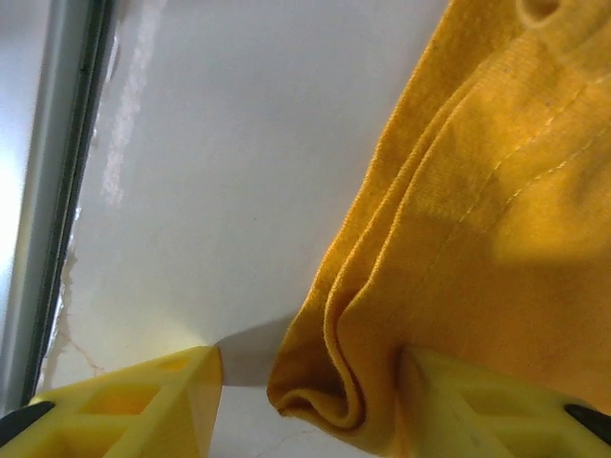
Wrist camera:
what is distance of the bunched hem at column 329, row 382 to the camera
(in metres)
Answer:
0.087 metres.
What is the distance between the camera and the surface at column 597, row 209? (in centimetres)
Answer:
7.1 centimetres.
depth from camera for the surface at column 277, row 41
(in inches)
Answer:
2.6 inches.
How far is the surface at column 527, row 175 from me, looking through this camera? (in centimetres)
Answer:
7.0 centimetres.
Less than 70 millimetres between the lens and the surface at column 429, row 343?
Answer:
No.
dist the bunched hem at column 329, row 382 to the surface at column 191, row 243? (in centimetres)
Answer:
4.5 centimetres.
